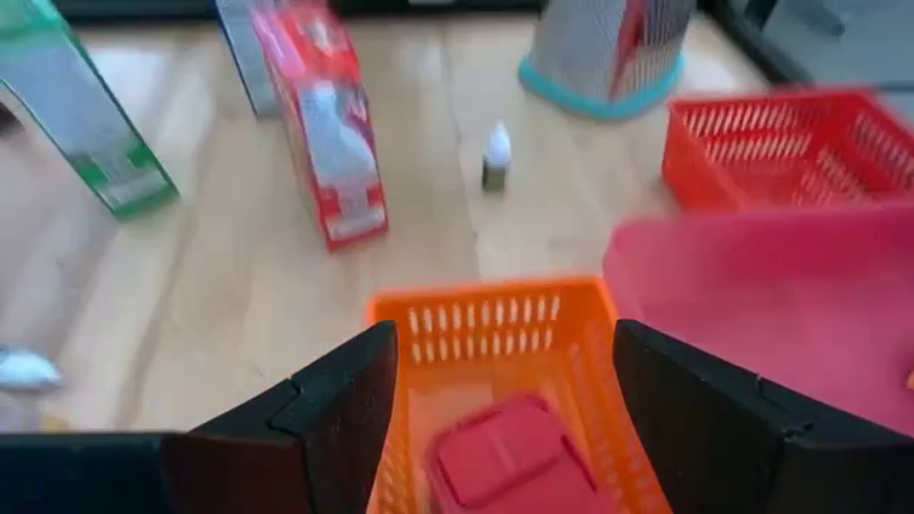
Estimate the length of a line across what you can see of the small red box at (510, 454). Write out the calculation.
Real span: about 4.9 cm
Endpoints: (426, 454), (579, 454)
Apparent span = 579 - 426 = 153 px
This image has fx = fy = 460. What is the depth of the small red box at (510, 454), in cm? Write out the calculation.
Depth = focal length * real span / apparent span = 460 * 4.9 / 153 = 14.7 cm
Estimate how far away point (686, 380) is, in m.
0.077
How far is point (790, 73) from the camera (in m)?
0.406
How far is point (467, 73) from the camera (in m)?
0.426
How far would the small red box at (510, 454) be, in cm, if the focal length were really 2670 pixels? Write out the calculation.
Depth = focal length * real span / apparent span = 2670 * 4.9 / 153 = 85.5 cm
